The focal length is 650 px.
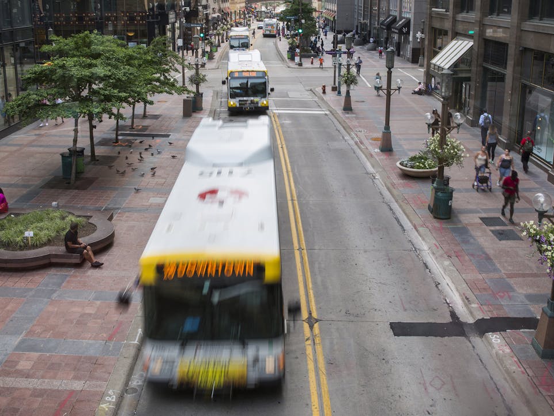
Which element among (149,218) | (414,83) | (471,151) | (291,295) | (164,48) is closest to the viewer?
(291,295)

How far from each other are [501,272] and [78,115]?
1548 centimetres

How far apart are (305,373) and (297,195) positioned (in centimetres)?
1176

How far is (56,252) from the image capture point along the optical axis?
678 inches

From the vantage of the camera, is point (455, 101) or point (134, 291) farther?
point (455, 101)

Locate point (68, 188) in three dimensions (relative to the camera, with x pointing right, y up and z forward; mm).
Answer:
(-7844, 739, 24262)

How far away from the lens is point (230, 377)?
1058cm

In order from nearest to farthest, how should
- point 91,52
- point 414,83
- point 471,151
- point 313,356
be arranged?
point 313,356 → point 91,52 → point 471,151 → point 414,83

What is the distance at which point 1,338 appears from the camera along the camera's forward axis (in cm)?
1335

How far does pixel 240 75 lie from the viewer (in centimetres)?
4104

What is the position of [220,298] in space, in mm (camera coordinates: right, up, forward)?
(-902, -1444, 10290)

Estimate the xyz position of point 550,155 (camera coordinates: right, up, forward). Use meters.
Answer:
(11.42, 2.19, 27.02)

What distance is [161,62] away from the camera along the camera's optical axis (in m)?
35.1

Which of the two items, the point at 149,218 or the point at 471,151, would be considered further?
the point at 471,151

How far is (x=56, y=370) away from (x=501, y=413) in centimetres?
817

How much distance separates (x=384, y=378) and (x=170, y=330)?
4.32m

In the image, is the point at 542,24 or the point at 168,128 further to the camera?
the point at 168,128

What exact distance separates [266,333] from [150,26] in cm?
6794

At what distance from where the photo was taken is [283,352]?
36.9ft

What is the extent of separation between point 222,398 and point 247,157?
6.09m

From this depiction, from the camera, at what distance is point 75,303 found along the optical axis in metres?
15.0

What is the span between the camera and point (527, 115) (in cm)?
2993

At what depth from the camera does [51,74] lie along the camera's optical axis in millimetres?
23804
